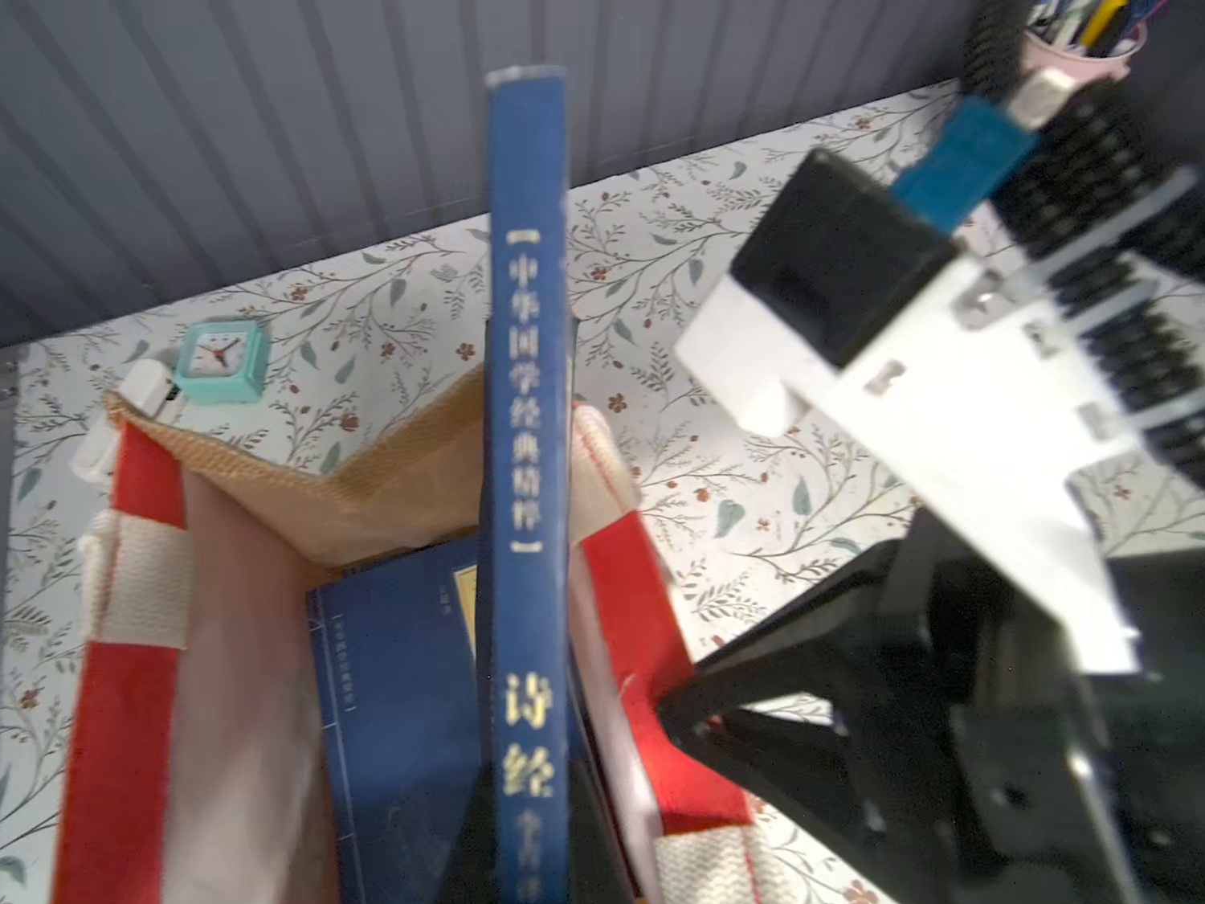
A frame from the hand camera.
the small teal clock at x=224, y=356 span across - 0.072 metres
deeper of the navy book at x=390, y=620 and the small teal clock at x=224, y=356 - The small teal clock
